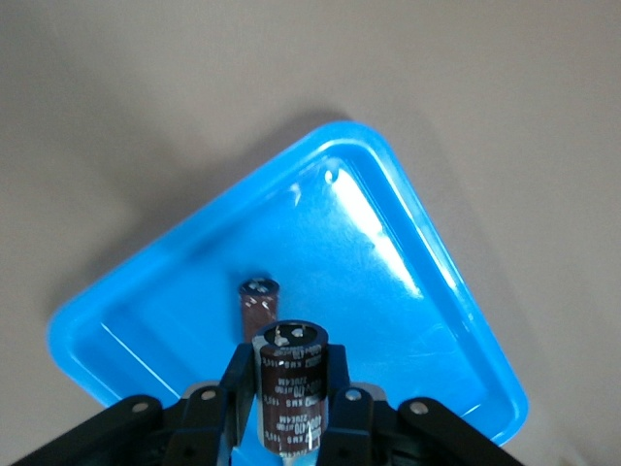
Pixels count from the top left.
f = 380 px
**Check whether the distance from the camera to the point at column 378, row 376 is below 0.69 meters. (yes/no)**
Yes.

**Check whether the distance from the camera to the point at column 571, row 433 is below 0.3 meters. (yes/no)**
No.

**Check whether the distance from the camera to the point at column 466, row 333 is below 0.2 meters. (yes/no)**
No.

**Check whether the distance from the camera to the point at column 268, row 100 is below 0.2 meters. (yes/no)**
No.

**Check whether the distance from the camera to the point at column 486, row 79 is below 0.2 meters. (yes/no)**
No.

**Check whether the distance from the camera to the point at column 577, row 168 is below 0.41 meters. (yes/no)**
Yes.

